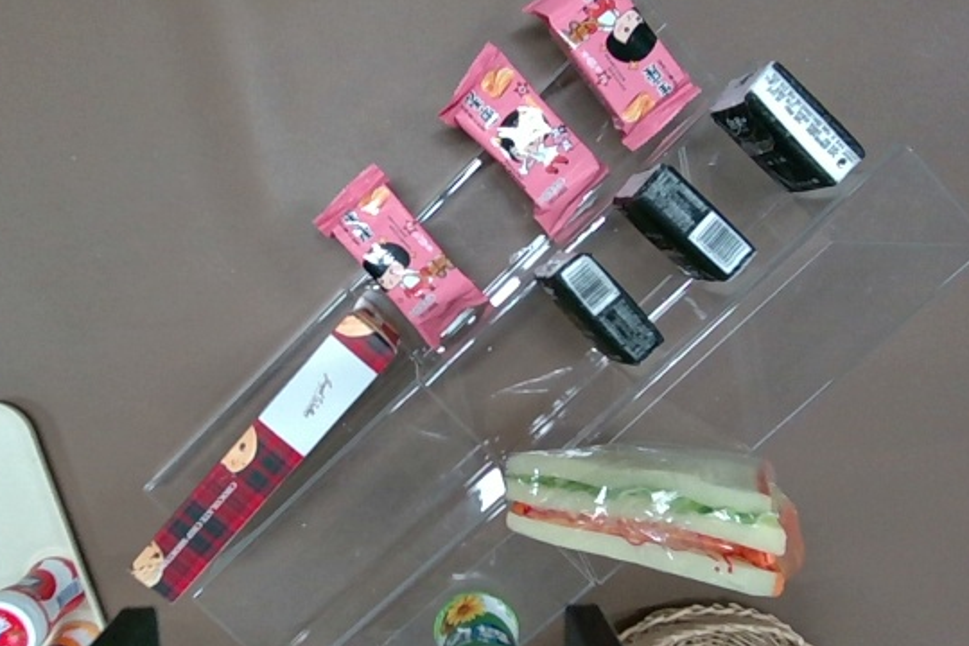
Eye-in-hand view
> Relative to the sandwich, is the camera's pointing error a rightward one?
no
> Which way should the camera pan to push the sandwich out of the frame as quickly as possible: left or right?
left
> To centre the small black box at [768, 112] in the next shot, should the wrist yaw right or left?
right
